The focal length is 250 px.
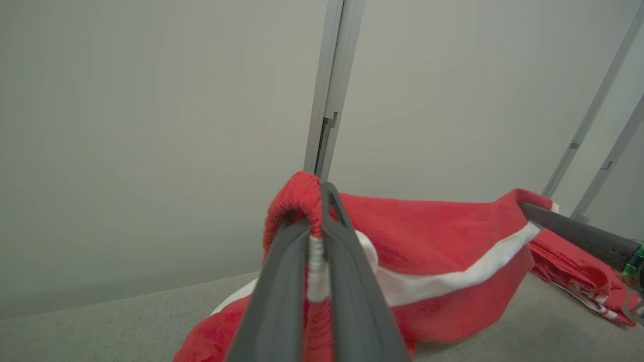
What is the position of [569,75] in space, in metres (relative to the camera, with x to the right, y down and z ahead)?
(0.736, -0.296, 0.689)

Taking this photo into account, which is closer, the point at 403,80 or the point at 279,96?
the point at 279,96

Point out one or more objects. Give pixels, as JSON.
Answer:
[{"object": "garment", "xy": [443, 242]}]

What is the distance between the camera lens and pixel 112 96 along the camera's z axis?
35.6 cm

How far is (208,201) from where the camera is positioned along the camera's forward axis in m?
0.485

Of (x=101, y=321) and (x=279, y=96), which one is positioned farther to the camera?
(x=279, y=96)

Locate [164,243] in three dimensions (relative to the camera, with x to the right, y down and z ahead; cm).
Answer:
(-31.4, 13.6, 49.0)

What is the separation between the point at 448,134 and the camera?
63.6 centimetres

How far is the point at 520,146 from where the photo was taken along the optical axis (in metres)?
0.769

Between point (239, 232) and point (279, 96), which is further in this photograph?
point (239, 232)

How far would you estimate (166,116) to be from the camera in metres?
0.394

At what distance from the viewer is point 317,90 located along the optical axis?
0.465 meters

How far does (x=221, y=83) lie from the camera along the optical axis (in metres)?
0.402

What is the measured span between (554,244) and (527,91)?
0.517m

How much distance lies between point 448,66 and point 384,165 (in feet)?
0.864

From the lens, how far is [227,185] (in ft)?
1.588

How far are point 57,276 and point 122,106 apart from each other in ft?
1.192

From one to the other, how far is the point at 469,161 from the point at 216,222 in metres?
0.695
